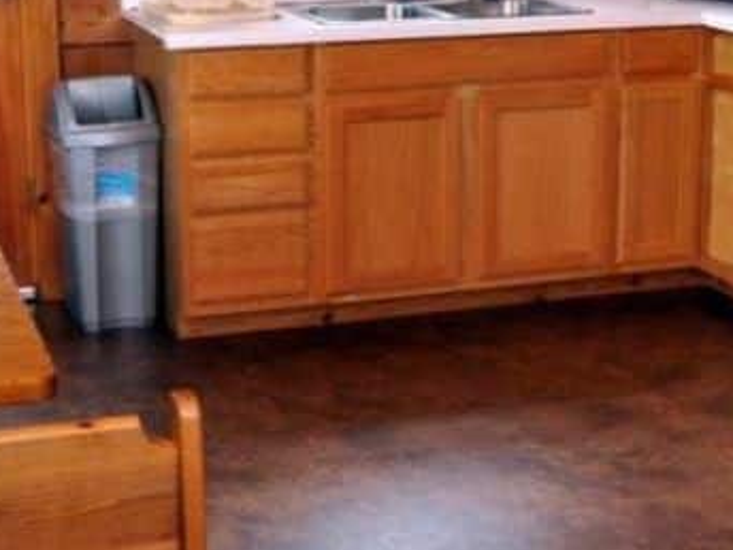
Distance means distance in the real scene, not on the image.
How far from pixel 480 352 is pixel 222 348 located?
71cm

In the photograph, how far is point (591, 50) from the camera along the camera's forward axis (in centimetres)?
508

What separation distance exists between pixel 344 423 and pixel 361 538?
0.71 meters

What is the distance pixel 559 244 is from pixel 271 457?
55.5 inches

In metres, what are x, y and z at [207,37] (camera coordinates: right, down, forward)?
(-0.42, -0.63, 4.71)

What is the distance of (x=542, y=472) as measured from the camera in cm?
403

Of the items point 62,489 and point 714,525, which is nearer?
point 62,489

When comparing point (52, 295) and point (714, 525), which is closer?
point (714, 525)

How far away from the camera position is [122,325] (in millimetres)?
5091

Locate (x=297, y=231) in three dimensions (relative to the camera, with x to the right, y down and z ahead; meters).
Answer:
(-0.19, -0.12, 4.95)

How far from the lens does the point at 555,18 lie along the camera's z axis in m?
5.03

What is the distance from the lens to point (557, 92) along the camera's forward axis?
16.7ft

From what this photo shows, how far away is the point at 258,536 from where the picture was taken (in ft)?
12.1

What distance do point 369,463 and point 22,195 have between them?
1680 mm

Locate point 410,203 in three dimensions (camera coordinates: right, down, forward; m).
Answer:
(0.12, -0.20, 5.02)

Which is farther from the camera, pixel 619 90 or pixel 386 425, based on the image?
pixel 619 90

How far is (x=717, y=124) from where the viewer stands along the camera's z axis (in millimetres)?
5180

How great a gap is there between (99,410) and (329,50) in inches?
45.8

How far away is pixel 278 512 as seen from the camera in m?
3.81

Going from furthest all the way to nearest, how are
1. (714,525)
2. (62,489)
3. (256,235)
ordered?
1. (256,235)
2. (714,525)
3. (62,489)

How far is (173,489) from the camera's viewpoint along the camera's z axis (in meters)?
1.85

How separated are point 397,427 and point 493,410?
0.88ft

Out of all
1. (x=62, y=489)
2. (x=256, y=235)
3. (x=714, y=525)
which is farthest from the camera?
(x=256, y=235)
